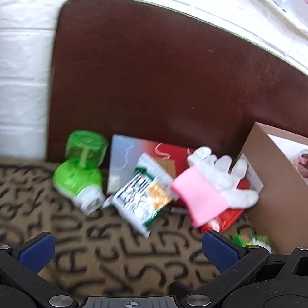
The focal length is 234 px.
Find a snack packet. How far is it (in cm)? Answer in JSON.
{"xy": [141, 194], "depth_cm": 26.5}
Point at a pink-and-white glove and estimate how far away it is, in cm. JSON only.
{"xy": [210, 188], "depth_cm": 28.7}
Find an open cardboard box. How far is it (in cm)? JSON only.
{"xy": [288, 196], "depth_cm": 25.0}
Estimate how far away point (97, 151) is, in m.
0.263
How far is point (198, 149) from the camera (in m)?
0.347
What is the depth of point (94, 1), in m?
0.225
